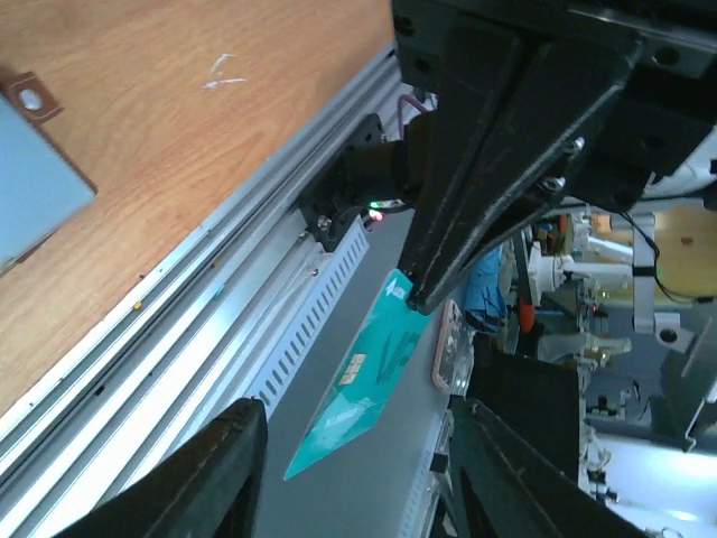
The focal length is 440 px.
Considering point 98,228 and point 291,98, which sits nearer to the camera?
point 98,228

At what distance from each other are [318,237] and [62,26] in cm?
25.6

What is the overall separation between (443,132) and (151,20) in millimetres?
260

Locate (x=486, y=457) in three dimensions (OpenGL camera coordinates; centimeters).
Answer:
(2.2, -3.2, -7.3)

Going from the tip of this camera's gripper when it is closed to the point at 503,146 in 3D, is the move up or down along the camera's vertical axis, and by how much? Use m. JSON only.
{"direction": "up", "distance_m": 0.065}

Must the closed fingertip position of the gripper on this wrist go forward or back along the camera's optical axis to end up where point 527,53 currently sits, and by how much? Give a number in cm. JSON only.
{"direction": "forward", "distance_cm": 2.3}

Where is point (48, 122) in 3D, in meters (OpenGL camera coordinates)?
(-0.164, 0.077, -0.233)

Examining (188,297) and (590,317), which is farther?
(590,317)

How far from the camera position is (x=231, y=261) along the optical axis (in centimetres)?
34.4

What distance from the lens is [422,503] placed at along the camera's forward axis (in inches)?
26.86

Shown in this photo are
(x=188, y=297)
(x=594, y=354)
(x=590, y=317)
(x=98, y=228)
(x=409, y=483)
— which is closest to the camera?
(x=98, y=228)

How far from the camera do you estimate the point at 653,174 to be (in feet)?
0.494

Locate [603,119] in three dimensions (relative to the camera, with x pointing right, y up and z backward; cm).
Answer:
(6.5, 3.8, -11.4)

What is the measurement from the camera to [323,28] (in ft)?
1.504

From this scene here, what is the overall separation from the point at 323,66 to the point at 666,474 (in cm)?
341.3

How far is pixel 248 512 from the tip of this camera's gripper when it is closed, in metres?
0.028

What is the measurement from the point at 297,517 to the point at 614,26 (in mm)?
441

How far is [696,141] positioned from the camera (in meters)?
0.135

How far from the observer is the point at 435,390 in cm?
72.6

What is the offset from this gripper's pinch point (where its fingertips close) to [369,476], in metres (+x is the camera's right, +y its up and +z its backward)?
(0.017, -0.223, -0.435)

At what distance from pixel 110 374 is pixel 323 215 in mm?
236

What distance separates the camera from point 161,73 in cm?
29.2

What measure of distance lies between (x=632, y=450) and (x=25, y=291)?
3.564 m

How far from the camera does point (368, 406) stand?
15.0 cm

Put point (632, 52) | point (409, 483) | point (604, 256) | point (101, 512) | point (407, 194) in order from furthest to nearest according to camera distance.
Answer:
1. point (604, 256)
2. point (409, 483)
3. point (407, 194)
4. point (632, 52)
5. point (101, 512)

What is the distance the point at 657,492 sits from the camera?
275.1 centimetres
